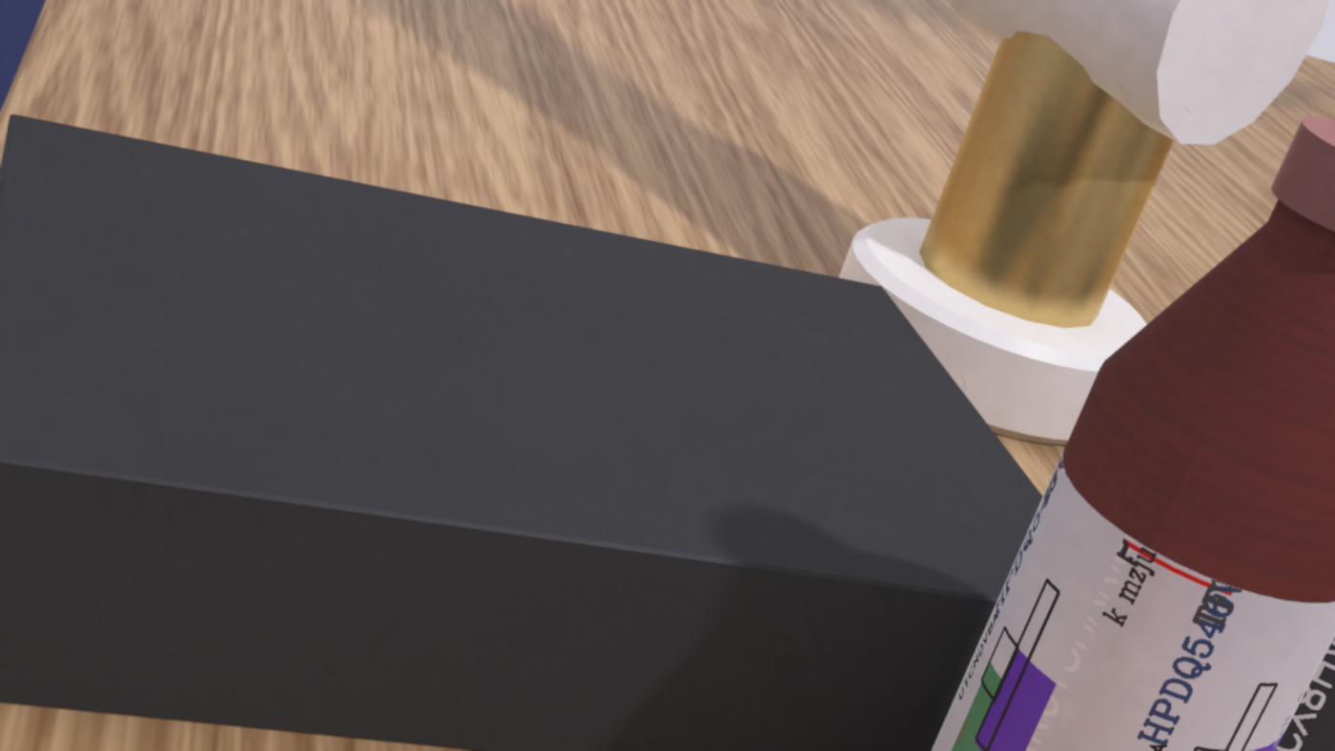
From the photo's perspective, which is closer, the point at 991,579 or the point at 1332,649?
the point at 1332,649

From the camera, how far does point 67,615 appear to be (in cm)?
39.0

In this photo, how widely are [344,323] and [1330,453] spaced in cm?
22.8

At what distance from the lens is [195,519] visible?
15.23 inches

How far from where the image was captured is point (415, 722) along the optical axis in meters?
0.422

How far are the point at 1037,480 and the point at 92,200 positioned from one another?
320 mm

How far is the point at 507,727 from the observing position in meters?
0.429

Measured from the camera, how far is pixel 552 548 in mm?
410

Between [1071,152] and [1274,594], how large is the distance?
33.1 centimetres

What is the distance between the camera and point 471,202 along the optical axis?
0.725m

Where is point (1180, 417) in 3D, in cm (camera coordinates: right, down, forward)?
(9.0, 0.7, 35.0)

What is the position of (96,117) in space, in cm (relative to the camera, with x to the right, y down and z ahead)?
(-19.6, -8.9, 68.8)

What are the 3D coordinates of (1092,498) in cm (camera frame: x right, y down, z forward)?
(7.7, 2.2, 36.4)

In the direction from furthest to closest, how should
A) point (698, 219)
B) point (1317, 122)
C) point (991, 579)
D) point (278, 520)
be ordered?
point (698, 219), point (991, 579), point (278, 520), point (1317, 122)

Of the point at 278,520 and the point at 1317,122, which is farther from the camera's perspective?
the point at 278,520

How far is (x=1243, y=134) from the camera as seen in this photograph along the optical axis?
1.241m

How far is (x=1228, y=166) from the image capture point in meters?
1.150

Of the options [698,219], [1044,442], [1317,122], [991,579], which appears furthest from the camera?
[698,219]

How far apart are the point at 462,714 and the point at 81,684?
78 millimetres

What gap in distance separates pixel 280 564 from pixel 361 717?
42 millimetres

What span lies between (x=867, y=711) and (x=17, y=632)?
184mm

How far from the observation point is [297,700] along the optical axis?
41.2cm
